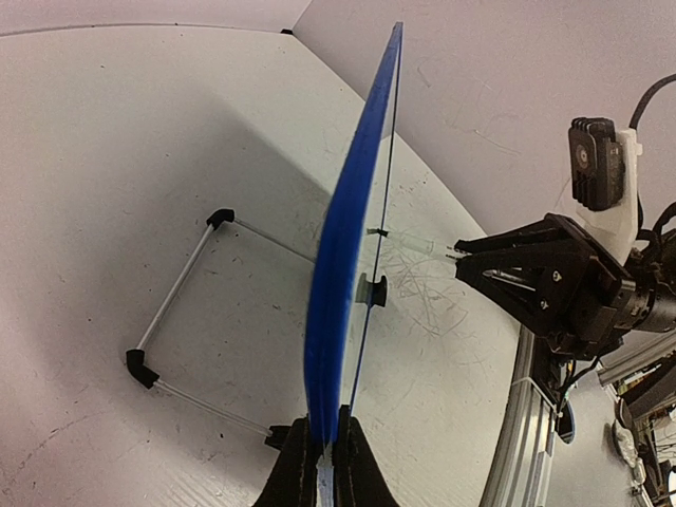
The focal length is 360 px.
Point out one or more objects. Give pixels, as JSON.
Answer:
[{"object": "wire stand", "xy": [175, 286]}]

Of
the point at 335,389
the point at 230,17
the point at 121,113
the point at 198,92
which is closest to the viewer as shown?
the point at 335,389

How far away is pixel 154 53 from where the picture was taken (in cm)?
37.9

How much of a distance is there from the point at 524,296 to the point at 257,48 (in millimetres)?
560

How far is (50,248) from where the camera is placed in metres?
0.193

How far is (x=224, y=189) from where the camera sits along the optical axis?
320 mm

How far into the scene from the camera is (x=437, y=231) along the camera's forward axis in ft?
1.709

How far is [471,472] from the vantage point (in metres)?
0.290

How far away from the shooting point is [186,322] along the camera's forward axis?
0.751 ft

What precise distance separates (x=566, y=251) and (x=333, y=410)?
188 mm

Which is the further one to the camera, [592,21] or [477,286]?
[592,21]

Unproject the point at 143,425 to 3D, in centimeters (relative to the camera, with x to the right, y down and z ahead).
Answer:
(-10.8, 10.4, 17.3)

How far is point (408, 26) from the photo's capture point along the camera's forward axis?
596mm

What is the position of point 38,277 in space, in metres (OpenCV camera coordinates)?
(-0.186, 0.020, 0.179)

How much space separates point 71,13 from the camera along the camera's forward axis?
32.3cm

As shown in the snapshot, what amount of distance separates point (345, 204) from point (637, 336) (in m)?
0.887

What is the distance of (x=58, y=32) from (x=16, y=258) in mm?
323

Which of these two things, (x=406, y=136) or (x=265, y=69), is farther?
(x=406, y=136)
